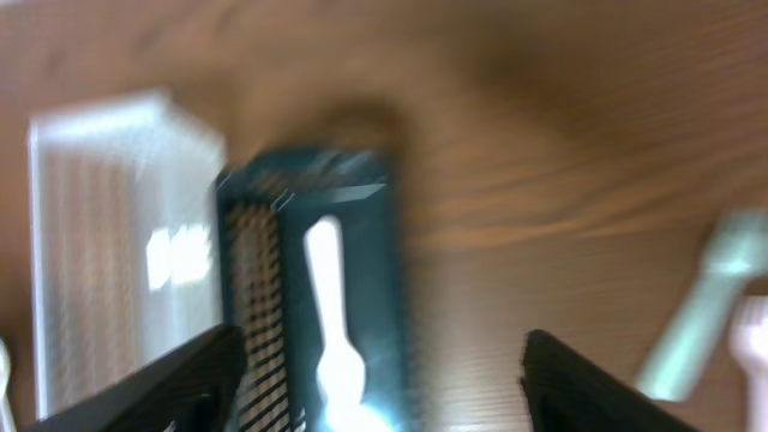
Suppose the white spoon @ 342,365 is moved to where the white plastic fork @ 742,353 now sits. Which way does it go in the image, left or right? Right
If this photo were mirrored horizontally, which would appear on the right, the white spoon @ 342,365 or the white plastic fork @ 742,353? The white spoon
